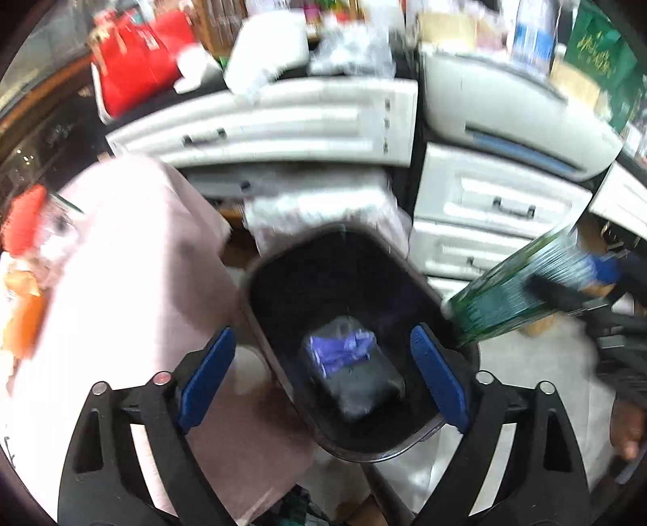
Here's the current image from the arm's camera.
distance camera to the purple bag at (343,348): 47.6 cm
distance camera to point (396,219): 48.4 cm
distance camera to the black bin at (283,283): 38.7 cm
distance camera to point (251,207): 57.7 cm
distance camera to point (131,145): 45.4 cm
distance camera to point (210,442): 10.2 cm
